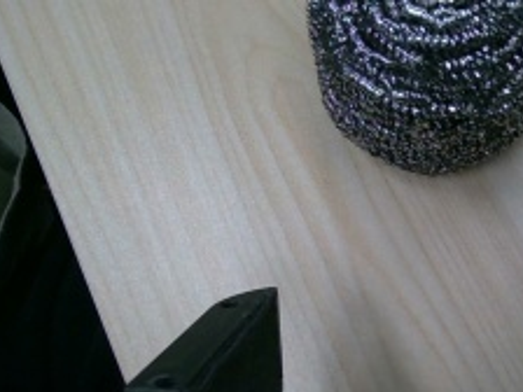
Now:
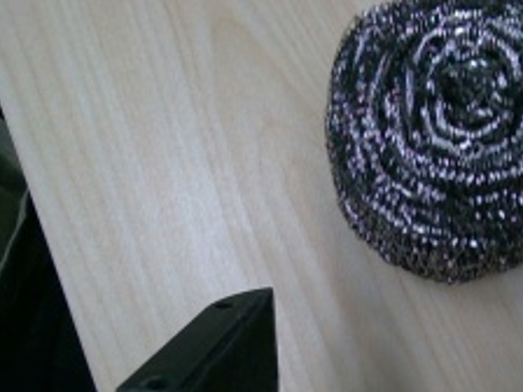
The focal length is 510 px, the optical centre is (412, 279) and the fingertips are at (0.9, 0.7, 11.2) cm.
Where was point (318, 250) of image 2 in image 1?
[307, 159]
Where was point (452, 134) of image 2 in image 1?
[427, 3]
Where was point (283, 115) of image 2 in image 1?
[268, 38]
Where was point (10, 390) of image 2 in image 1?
[9, 354]
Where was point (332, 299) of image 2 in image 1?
[332, 225]
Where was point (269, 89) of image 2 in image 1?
[254, 14]
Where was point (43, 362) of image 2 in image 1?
[42, 325]
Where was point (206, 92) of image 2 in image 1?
[193, 21]
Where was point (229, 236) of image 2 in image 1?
[221, 153]
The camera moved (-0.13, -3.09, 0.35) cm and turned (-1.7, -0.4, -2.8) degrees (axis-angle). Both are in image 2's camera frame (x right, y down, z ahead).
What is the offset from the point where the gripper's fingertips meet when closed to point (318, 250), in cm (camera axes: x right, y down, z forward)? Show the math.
Match in image 1: (307, 159)
Lens distortion: small
Corrected for the turn = (307, 159) rotated by (1.7, 0.4, 2.8) degrees = (316, 138)
Disparity in y = 138 - 250 = -112 px
Pixels from centre = 138 - 279 = -141 px
Depth = (focal length · move down - pixels from centre · move ahead) / disparity = (510 · (-3.09) - (-141) · 0.35) / (-112) = (-1575.9 - (-49.35)) / (-112) = -1526.55 / (-112) = 13.6 cm
Right of the camera = (x - centre x) · depth / focal length = (318 - 412) · 13.6 / 510 = -2.5 cm
Down from the camera = (y - centre y) · depth / focal length = (250 - 279) · 13.6 / 510 = -0.8 cm
Offset = (right, down, depth) - fingertips = (-2.5, -0.8, 13.6) - (0.9, 0.7, 11.2) = (-3.4, -1.5, 2.4) cm
Between the fingers? no
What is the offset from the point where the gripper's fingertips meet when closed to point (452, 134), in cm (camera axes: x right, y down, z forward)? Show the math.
Match in image 1: (427, 3)
Lens distortion: small
Corrected for the turn = (427, 3) rotated by (1.7, 0.4, 2.8) degrees = (445, -16)
Disparity in y = -16 - 134 = -150 px
Pixels from centre = -16 - 279 = -295 px
Depth = (focal length · move down - pixels from centre · move ahead) / disparity = (510 · (-3.09) - (-295) · 0.35) / (-150) = (-1575.9 - (-103.25)) / (-150) = -1472.65 / (-150) = 9.8 cm
Right of the camera = (x - centre x) · depth / focal length = (452 - 412) · 9.8 / 510 = 0.8 cm
Down from the camera = (y - centre y) · depth / focal length = (134 - 279) · 9.8 / 510 = -2.8 cm
Offset = (right, down, depth) - fingertips = (0.8, -2.8, 9.8) - (0.9, 0.7, 11.2) = (-0.1, -3.5, -1.4) cm
Between the fingers? no
